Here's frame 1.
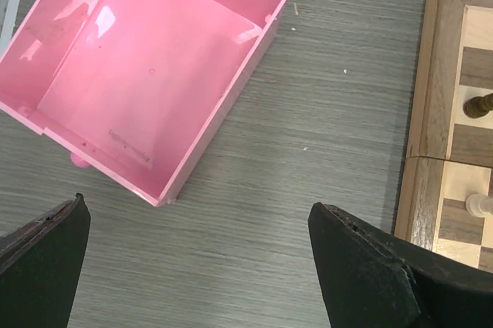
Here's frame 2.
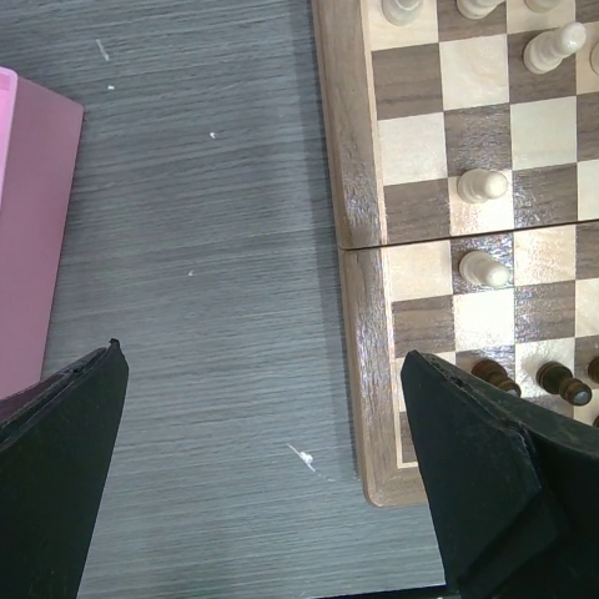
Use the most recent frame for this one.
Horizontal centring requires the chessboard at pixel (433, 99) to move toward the left.
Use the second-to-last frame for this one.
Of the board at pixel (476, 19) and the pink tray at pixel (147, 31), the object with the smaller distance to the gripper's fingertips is the pink tray.
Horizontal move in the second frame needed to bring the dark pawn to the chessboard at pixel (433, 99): left.
